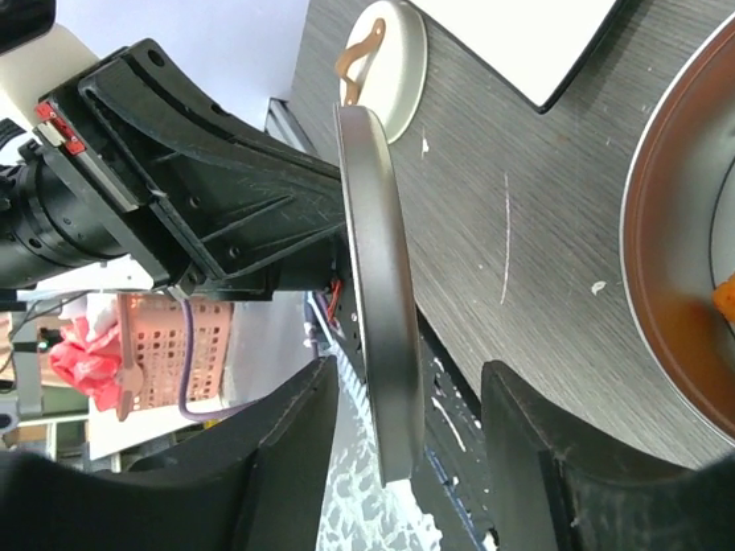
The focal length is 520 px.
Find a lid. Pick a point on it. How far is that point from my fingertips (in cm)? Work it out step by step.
Where the fingertips would meet: at (408, 368), depth: about 14.9 cm
Lid: at (389, 333), depth: about 12.5 cm
Forward = object depth - fingertip depth = 12.5 - 14.9 = -2.4 cm
Right of the fingertips: about -0.4 cm
Down from the fingertips: about -1.1 cm
Straight-line distance = sqrt(forward^2 + right^2 + down^2) = sqrt((-2.4)^2 + (-0.4)^2 + (-1.1)^2) = 2.7 cm
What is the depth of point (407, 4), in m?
0.39
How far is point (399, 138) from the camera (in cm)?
41.9
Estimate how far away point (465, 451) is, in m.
0.35
